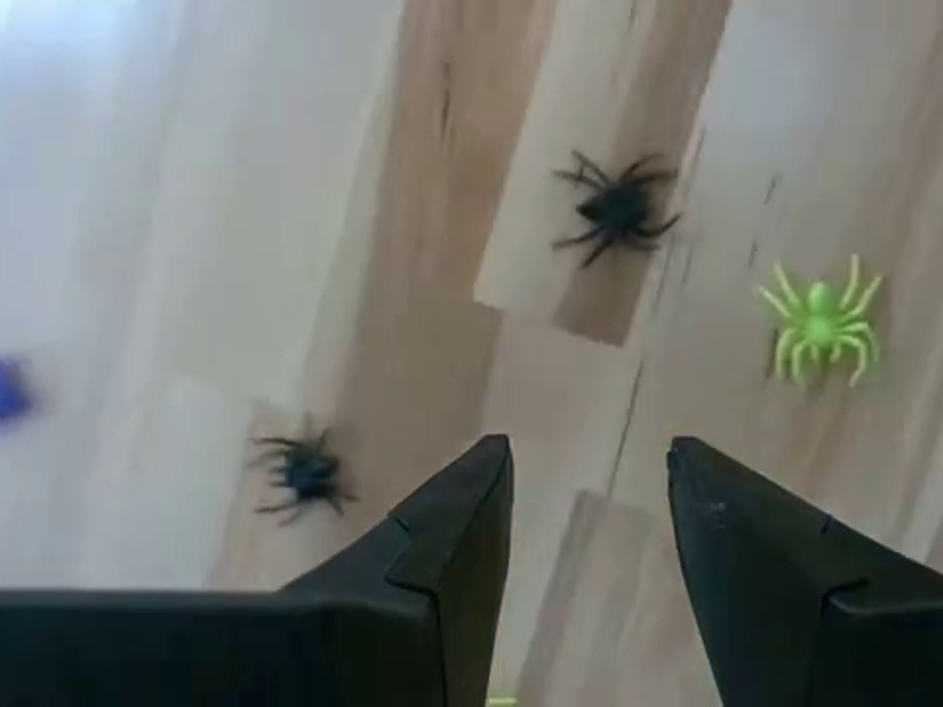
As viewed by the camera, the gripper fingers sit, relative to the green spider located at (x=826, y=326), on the left.
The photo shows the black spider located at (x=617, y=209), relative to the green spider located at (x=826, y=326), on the left.
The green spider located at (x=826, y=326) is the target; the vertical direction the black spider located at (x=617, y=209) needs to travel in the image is down.
